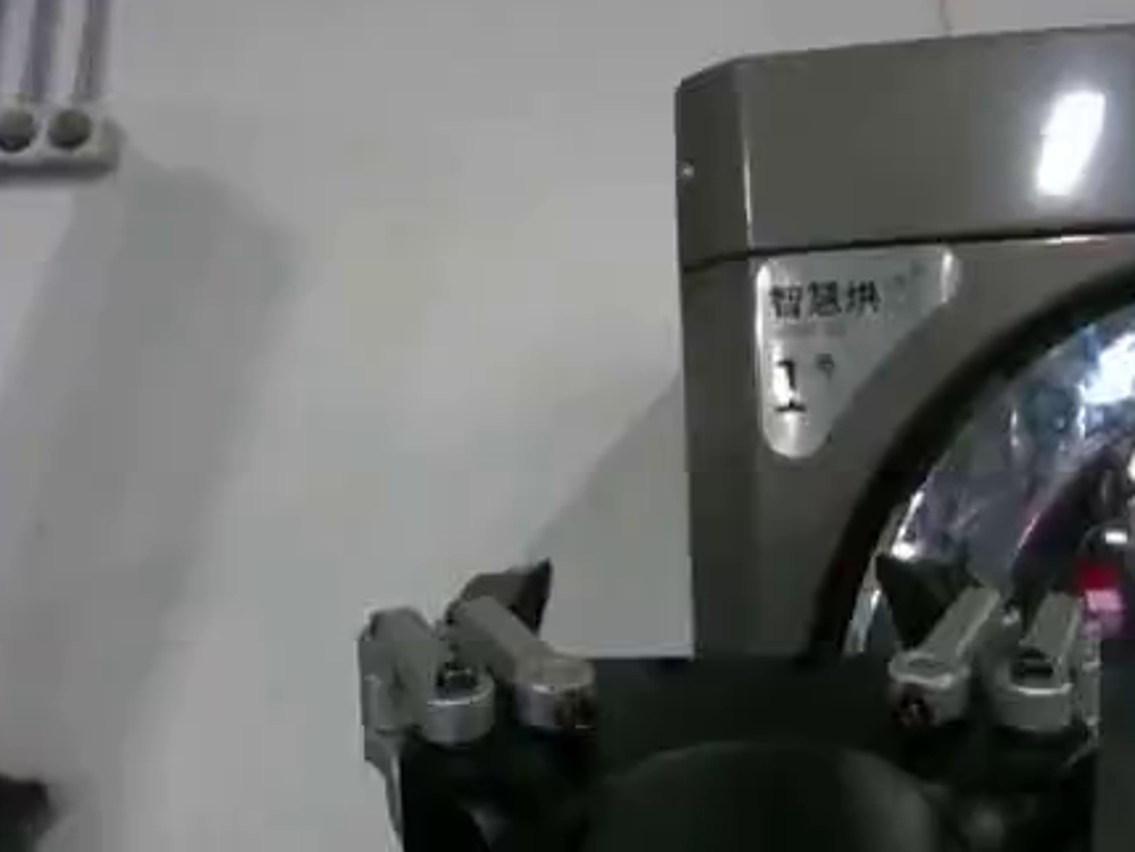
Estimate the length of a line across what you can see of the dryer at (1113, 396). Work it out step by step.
Actual span: about 34.3 cm
Edges: (1095, 30), (1124, 599)
Span in the image = sqrt((1124 - 1095)^2 + (599 - 30)^2) = 570 px
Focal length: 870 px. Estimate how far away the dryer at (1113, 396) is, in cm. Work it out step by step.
Depth = focal length * actual span / span in the image = 870 * 34.3 / 570 = 52.4 cm
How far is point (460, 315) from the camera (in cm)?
108.4
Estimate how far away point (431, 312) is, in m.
1.09
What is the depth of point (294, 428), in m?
1.06
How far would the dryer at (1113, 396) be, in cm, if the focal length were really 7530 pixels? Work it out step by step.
Depth = focal length * actual span / span in the image = 7530 * 34.3 / 570 = 453.1 cm
